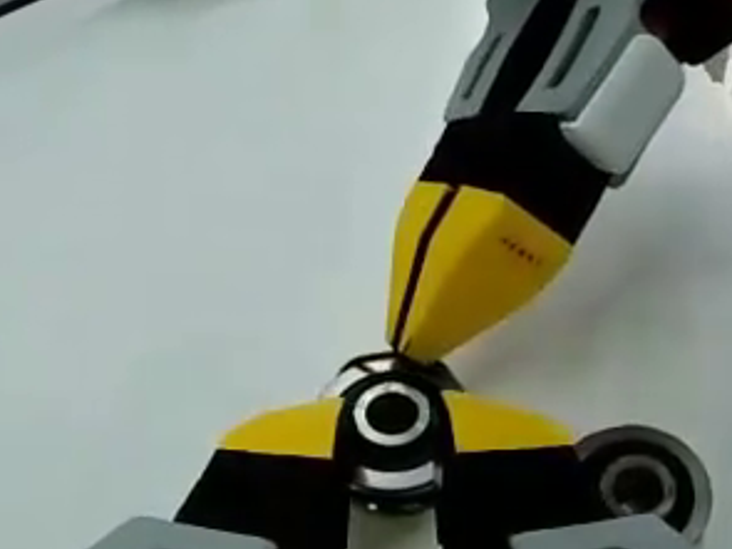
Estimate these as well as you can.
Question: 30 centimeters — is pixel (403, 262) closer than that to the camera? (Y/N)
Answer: Y.

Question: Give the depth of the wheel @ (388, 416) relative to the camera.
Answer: 13.8 centimeters.

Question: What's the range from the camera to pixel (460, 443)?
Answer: 9.3 centimeters.

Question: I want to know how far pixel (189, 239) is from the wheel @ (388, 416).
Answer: 13.1 centimeters.

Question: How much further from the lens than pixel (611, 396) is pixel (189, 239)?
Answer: 7.7 centimeters.

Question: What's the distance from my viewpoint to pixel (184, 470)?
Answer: 14.3 centimeters.

